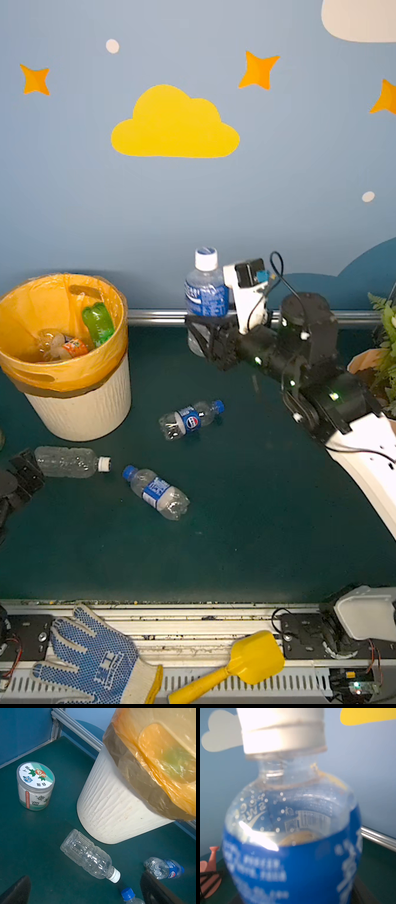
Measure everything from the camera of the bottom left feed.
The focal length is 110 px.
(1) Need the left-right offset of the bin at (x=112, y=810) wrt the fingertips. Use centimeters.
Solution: Roughly 6.1cm right.
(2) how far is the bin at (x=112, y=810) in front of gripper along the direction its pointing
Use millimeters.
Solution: 148mm ahead.
